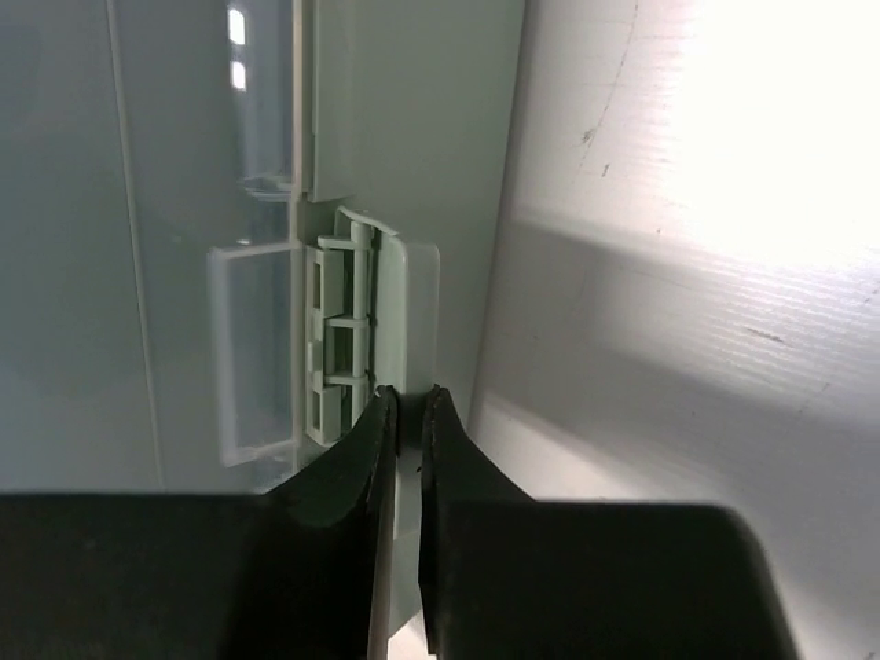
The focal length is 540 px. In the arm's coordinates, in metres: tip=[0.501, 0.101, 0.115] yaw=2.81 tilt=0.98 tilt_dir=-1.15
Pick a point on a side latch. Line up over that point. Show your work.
Side latch: pixel (392, 310)
Spot straight below the gripper: (599, 341)
Gap right in the image: about 0.000 m
Gap up in the image: about 0.025 m
Image right, in the arm's axes = (cos(yaw), sin(yaw)) = (cos(2.81), sin(2.81)) = (-0.946, 0.326)
Image up, in the arm's axes = (-sin(yaw), cos(yaw)) = (-0.326, -0.946)
Move = gap right * image right + gap up * image up = 0.000 * (-0.946, 0.326) + 0.025 * (-0.326, -0.946) = (-0.008, -0.024) m
Goal = tip + move = (0.501, 0.101) + (-0.008, -0.024) = (0.493, 0.077) m
Distance to move = sqrt((-0.008)^2 + (-0.024)^2) = 0.025 m
Lined up before the move (within 0.02 m)? 0.025 >= 0.02, so no
